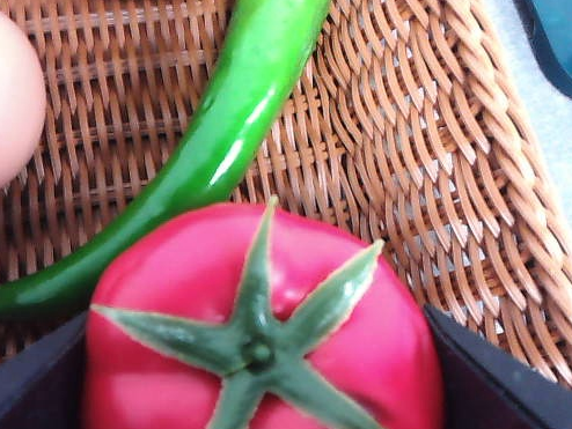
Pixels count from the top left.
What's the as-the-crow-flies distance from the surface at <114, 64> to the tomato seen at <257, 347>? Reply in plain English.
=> 13 cm
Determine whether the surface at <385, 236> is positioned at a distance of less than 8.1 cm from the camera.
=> no
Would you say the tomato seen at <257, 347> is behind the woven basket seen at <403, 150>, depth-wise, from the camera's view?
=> no
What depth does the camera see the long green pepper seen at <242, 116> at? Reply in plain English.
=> Maybe 15 cm.
